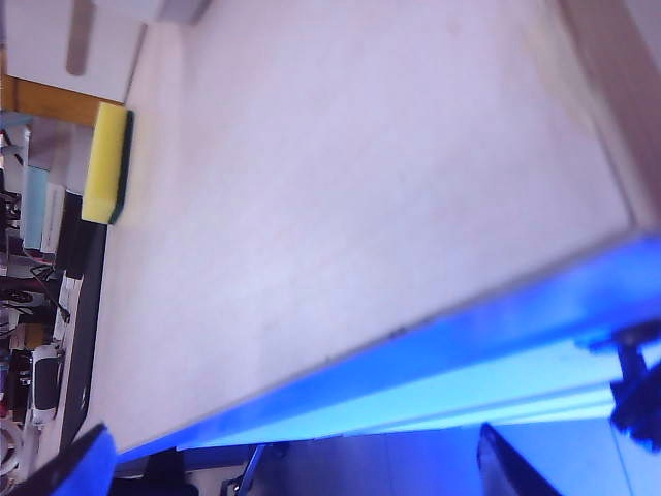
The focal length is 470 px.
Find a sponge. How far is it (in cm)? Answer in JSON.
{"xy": [104, 193], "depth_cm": 44.8}
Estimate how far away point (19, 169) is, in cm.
90.7
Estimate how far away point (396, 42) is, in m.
0.089
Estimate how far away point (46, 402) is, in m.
0.924
